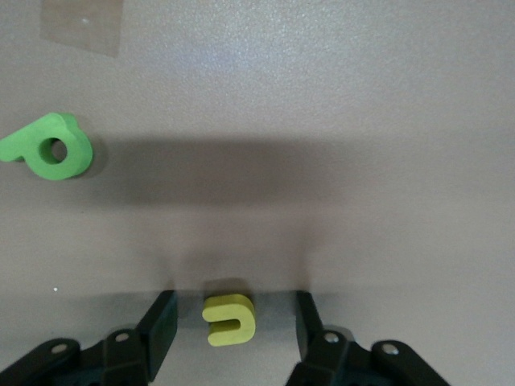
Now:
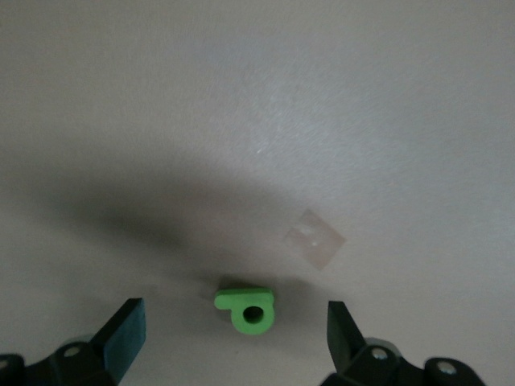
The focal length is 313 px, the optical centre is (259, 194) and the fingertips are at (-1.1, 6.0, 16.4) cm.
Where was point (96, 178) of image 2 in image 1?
out of view
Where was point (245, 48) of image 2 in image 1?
out of view
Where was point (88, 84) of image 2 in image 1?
out of view
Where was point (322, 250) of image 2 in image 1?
[100, 24]
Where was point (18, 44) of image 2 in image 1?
out of view
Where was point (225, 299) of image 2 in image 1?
[8, 144]
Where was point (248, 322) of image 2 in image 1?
[51, 163]
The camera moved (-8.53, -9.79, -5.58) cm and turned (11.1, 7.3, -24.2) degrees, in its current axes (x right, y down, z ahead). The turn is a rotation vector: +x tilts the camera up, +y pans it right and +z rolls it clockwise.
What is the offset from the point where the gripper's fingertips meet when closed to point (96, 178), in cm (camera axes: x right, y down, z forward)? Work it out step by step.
In image 1: out of view, so can't triangulate
Depth: about 16.7 cm
Right of the camera = (x - centre x) * depth / focal length = (96 - 259) * 16.7 / 313 = -8.7 cm
Down from the camera = (y - centre y) * depth / focal length = (178 - 194) * 16.7 / 313 = -0.9 cm
From the fingertips = (right, down, depth) - fingertips = (-8.7, -0.9, 16.7) - (-1.1, 6.0, 16.4) = (-7.6, -6.9, 0.3) cm
If I closed now, would that point be between the fingertips? no
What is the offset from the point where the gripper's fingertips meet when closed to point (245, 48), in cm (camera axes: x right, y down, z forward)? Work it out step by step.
In image 1: out of view, so can't triangulate
Depth: about 16.7 cm
Right of the camera = (x - centre x) * depth / focal length = (245 - 259) * 16.7 / 313 = -0.7 cm
Down from the camera = (y - centre y) * depth / focal length = (48 - 194) * 16.7 / 313 = -7.8 cm
From the fingertips = (right, down, depth) - fingertips = (-0.7, -7.8, 16.7) - (-1.1, 6.0, 16.4) = (0.4, -13.8, 0.3) cm
If I closed now, would that point be between the fingertips? no
